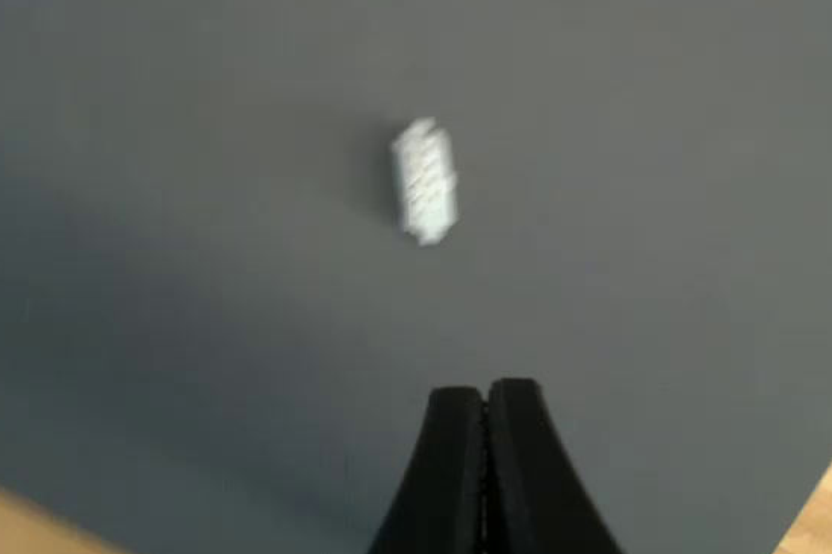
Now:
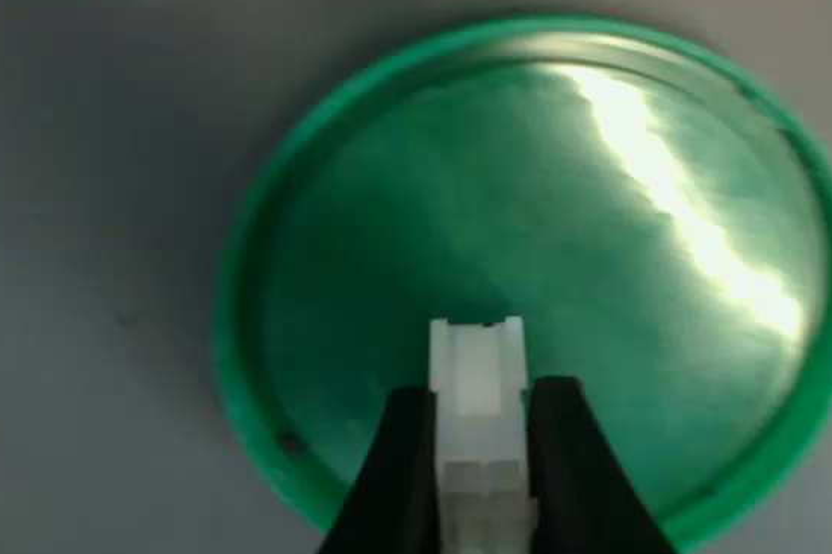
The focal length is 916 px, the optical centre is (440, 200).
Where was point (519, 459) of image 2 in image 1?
moved
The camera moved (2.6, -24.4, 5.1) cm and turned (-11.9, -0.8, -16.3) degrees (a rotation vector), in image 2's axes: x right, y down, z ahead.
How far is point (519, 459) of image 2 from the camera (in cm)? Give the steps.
In image 1: it moved, so can't triangulate
Estimated depth ≈ 10.6 cm
